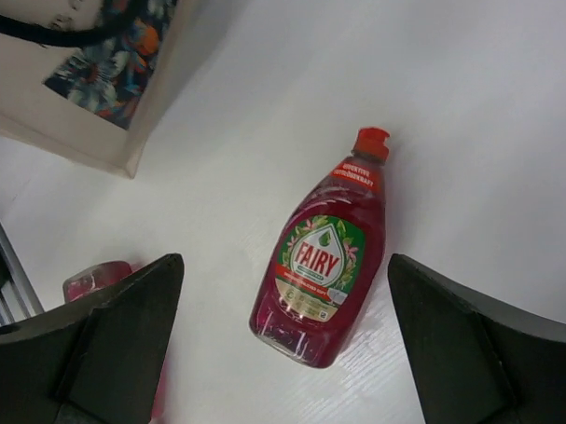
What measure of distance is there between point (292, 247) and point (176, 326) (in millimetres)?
180

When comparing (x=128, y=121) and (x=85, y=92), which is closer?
(x=85, y=92)

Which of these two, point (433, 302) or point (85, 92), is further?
point (85, 92)

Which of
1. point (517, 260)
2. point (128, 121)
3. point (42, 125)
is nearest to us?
point (517, 260)

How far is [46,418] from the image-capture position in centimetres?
6.9

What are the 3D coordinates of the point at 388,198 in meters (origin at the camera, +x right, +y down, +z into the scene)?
(0.096, -0.012, 0.331)

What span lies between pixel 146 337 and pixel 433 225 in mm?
265

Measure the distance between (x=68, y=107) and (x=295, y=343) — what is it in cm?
31.2

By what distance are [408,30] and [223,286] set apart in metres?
0.313

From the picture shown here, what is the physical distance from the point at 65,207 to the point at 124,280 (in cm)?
45.7

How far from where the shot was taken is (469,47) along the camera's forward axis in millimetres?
320

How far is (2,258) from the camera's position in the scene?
1.757 feet

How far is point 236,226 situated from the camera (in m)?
0.389

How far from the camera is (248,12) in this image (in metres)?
0.421

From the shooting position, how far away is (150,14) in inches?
15.51

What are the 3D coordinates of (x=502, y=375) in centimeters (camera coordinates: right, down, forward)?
(4.4, 3.3, 7.1)

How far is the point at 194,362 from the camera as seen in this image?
0.387m

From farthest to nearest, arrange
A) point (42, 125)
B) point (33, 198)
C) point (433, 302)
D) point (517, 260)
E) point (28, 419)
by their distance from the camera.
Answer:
point (33, 198) > point (42, 125) > point (517, 260) > point (433, 302) > point (28, 419)

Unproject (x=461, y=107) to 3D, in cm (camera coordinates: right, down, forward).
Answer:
(15.6, -9.1, 31.6)

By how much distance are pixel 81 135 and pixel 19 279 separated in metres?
0.271

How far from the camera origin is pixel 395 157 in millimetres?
333

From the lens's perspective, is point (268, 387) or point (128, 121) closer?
point (268, 387)

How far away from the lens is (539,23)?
0.301 meters
